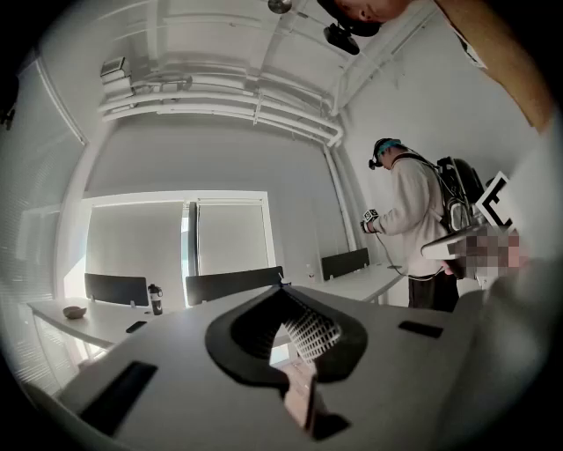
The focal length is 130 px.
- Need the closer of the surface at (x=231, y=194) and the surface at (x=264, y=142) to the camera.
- The surface at (x=231, y=194)
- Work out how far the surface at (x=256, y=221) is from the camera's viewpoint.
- 1.50 m
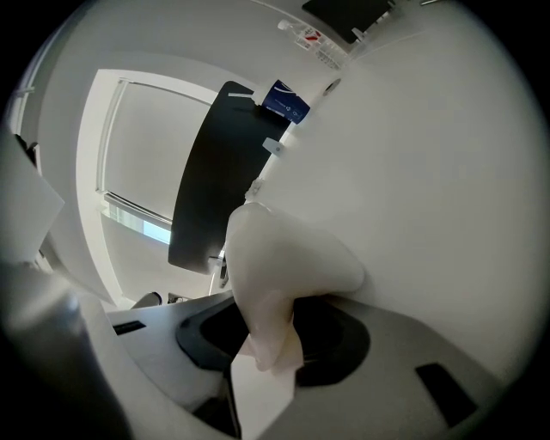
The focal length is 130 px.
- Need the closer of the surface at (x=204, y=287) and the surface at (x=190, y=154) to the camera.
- The surface at (x=190, y=154)
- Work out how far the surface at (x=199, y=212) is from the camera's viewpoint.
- 0.45 m
